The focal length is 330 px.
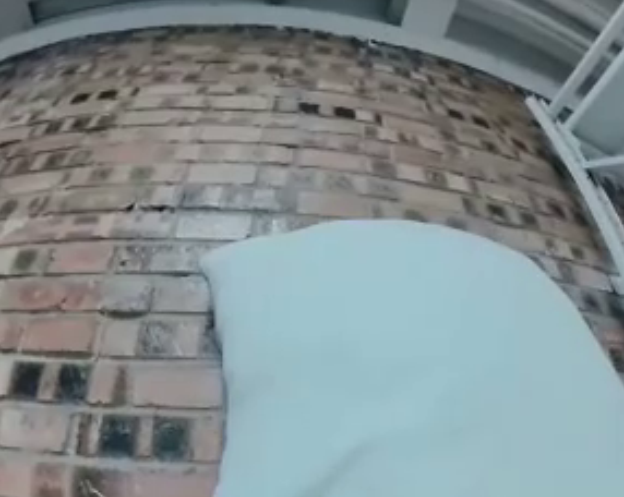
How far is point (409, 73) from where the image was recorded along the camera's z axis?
0.961 metres

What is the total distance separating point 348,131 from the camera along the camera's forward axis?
69.7 cm

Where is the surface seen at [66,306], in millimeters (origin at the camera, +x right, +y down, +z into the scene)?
(-332, 56, 397)

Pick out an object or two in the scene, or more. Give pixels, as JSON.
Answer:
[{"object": "cushion", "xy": [411, 393]}]

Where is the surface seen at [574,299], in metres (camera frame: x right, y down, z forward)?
(0.481, 0.062, 0.501)

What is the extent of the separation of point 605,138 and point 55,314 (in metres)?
1.235

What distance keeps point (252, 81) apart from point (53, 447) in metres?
0.809

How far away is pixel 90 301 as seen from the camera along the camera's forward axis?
0.403 metres

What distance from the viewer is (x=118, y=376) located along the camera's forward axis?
13.53 inches

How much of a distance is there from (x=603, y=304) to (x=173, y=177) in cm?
82.3

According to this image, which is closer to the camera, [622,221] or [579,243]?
[579,243]

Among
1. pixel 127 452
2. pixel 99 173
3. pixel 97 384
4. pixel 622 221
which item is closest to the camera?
pixel 127 452

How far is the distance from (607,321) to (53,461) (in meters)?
0.901

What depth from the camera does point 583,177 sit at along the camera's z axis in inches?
24.08

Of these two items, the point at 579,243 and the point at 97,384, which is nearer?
the point at 97,384

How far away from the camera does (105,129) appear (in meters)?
0.651

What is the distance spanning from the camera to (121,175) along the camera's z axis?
0.562 m

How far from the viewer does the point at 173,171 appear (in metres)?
0.573
